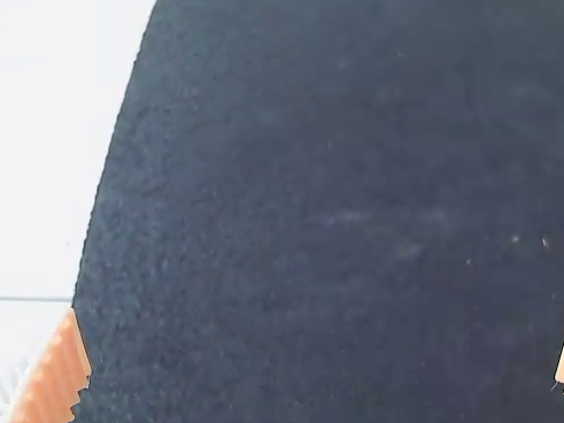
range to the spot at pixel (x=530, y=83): 45.4 centimeters
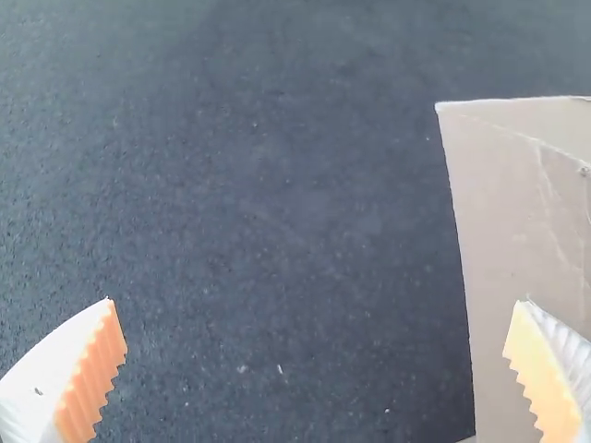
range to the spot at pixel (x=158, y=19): 37.2 centimeters
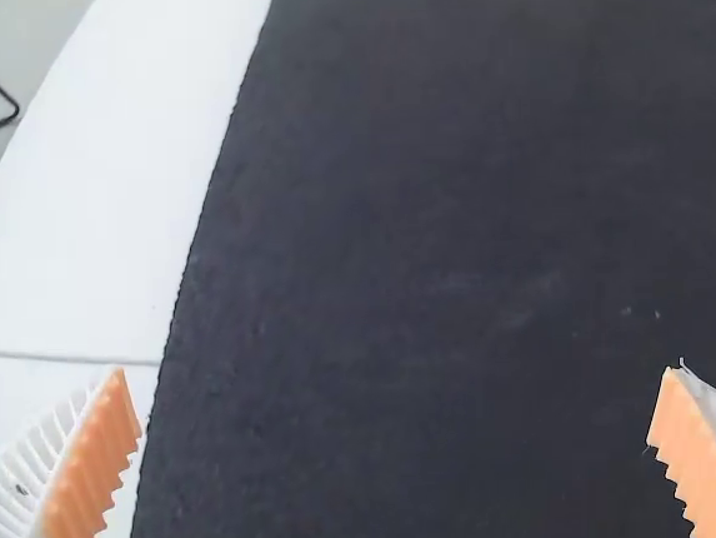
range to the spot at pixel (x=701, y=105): 49.3 centimeters
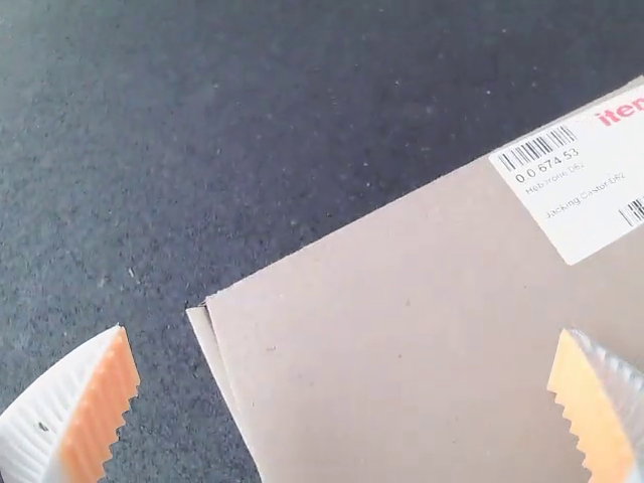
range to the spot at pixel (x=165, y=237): 26.4 centimeters
